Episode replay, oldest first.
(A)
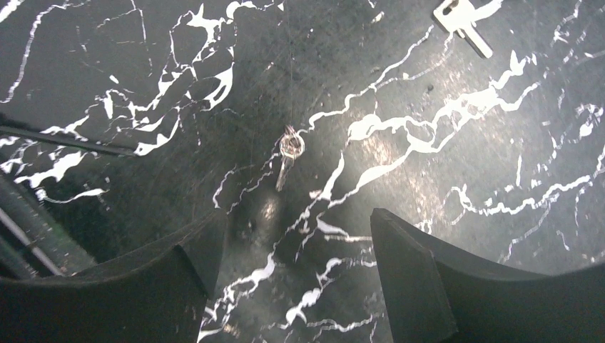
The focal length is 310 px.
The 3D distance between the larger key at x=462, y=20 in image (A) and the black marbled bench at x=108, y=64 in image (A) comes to 21 cm.
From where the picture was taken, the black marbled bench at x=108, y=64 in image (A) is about 18 cm away.
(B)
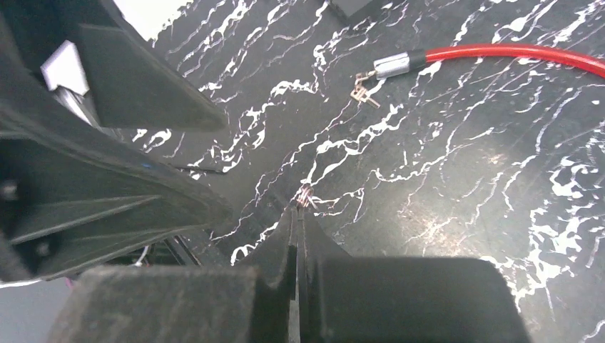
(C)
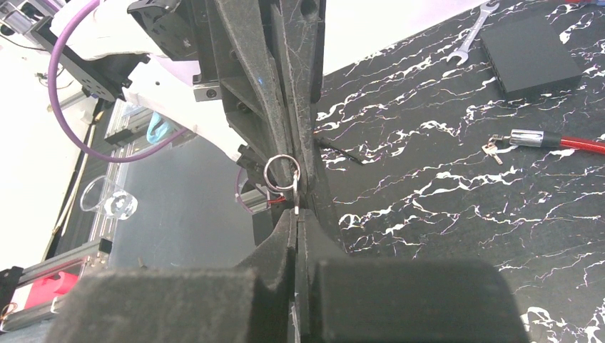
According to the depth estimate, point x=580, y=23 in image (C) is 53 cm from the camera.
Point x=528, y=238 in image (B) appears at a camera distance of 31 cm.
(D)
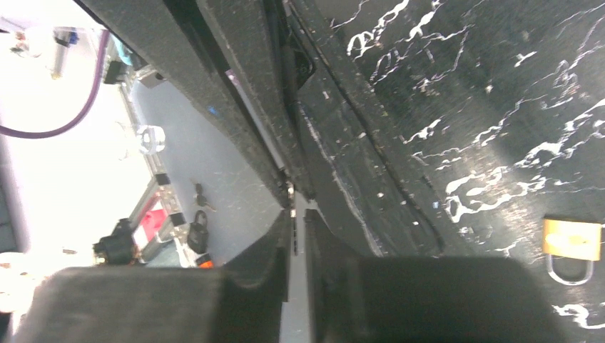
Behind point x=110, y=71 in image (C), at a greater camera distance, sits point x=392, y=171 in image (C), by 11 cm.
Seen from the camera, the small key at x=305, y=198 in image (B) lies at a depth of 38 cm.
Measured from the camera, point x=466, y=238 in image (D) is 32 cm away.
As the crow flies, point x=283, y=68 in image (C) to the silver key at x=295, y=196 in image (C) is 6 cm.
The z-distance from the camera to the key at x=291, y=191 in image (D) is 12 cm.
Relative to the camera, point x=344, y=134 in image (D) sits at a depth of 40 cm.
